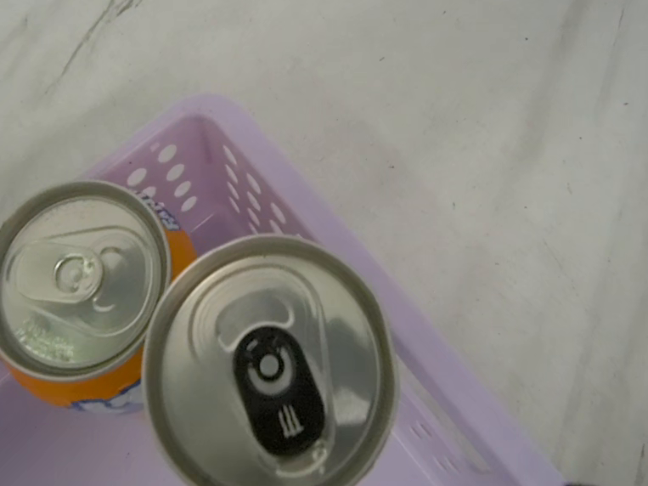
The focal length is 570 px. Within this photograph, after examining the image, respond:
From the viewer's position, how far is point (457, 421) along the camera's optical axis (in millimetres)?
174

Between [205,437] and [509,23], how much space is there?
0.27 m

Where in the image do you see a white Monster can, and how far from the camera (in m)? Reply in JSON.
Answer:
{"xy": [273, 372], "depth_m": 0.120}

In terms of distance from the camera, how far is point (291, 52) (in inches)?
11.72

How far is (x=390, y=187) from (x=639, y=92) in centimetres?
13.5

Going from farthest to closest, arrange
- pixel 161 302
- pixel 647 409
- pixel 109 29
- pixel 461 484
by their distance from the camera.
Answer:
pixel 109 29 → pixel 647 409 → pixel 461 484 → pixel 161 302

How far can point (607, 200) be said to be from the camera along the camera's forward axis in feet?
0.95

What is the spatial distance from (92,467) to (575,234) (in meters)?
0.24

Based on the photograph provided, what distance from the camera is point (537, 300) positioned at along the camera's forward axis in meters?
0.27

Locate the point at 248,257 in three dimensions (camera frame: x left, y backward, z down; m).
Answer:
(0.017, -0.128, 0.003)

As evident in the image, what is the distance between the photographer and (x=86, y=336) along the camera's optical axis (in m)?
0.15

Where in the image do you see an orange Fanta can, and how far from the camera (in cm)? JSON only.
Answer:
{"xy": [74, 279], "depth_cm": 14.9}

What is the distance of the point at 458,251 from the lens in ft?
0.90

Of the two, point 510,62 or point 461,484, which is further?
point 510,62

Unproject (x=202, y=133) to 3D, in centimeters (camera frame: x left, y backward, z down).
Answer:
(4.8, -21.6, -4.0)

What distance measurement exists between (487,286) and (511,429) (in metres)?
0.10

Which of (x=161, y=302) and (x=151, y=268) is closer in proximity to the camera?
(x=161, y=302)

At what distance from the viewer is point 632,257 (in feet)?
0.93

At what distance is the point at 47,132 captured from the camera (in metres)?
0.28
